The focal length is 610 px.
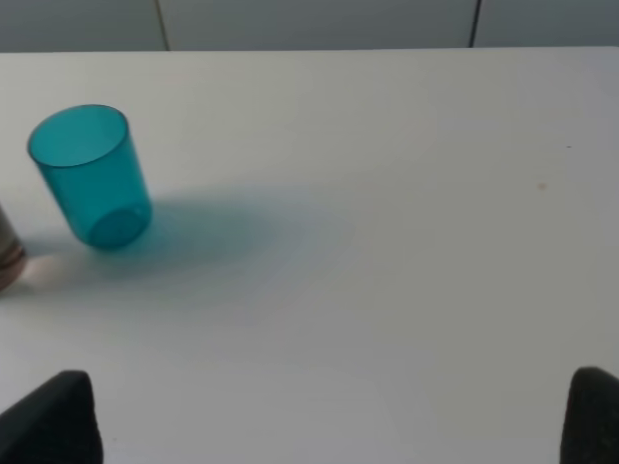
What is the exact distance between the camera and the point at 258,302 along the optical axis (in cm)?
42.7

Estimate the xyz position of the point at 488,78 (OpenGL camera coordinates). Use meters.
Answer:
(0.172, 0.148, -0.590)

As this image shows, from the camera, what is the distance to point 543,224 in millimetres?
473

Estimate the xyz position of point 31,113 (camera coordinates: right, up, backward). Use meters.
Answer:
(-0.255, 0.109, -0.565)

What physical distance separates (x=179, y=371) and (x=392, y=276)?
0.16 meters

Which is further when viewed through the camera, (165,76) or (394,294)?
(165,76)

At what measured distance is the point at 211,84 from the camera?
1.941ft

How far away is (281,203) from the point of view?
1.603 feet

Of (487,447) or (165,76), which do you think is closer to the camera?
(487,447)

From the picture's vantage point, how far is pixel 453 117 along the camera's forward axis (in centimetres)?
55.4

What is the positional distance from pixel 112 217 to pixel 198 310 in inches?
3.70

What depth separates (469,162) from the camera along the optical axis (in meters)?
0.52

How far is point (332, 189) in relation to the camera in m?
0.50

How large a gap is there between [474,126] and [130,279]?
0.32 m

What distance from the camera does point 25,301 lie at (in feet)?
1.41

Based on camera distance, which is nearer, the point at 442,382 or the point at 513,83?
the point at 442,382

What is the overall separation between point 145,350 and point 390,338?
0.533 feet
